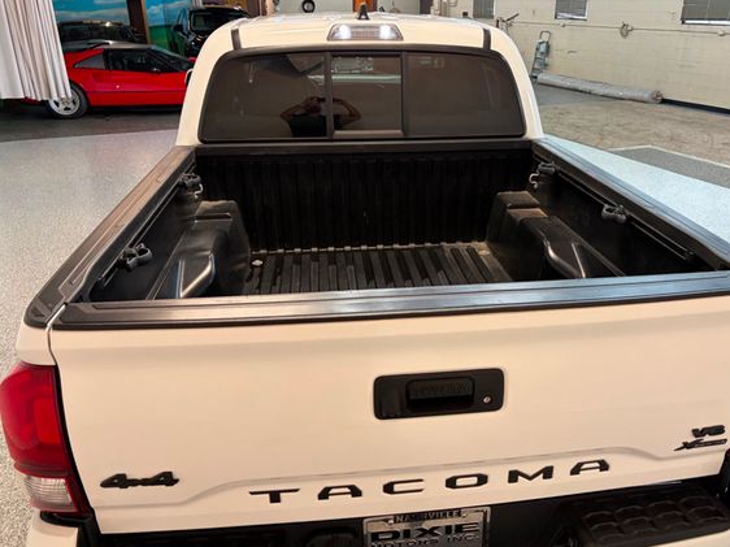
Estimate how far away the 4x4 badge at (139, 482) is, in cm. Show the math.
Opposite edges: (100, 482), (178, 478)
True size ≈ 16.5 cm
Size in pixels = √((178 - 100)² + (482 - 478)²) = 78 px
Focal length ≈ 620 px
Depth = focal length · true size / size in pixels = 620 · 16.5 / 78 = 131.2 cm
